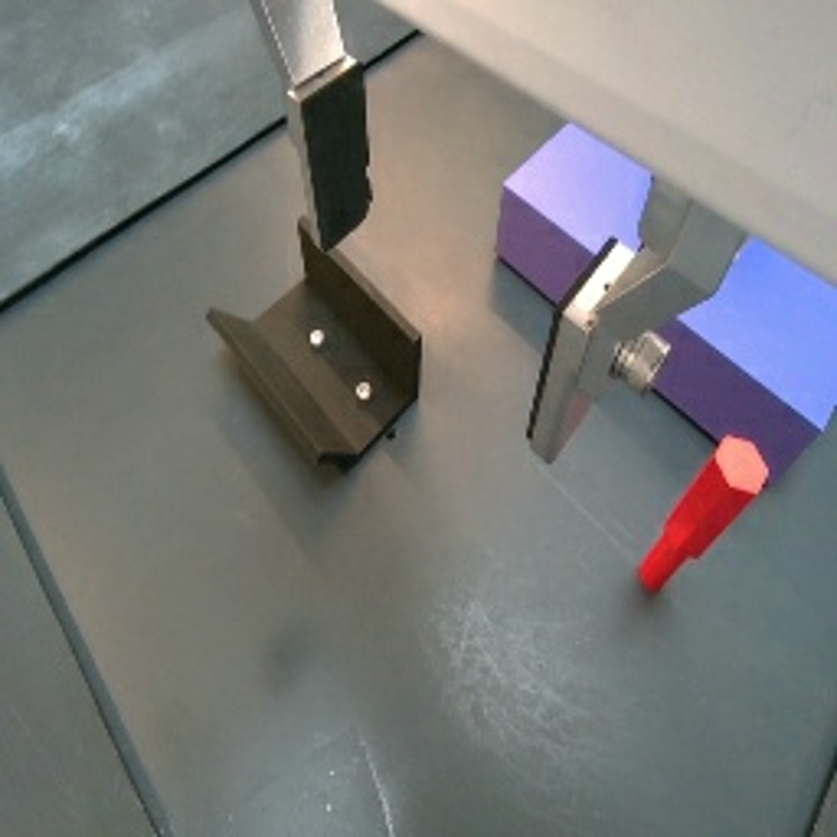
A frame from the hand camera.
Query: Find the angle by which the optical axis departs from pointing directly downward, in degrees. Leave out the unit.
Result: 34
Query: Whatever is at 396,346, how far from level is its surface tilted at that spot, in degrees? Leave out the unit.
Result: 87
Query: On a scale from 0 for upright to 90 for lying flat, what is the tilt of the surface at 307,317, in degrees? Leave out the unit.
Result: 89
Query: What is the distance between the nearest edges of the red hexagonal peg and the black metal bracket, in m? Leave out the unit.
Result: 0.155
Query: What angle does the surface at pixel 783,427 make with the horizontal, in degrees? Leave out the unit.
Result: 89
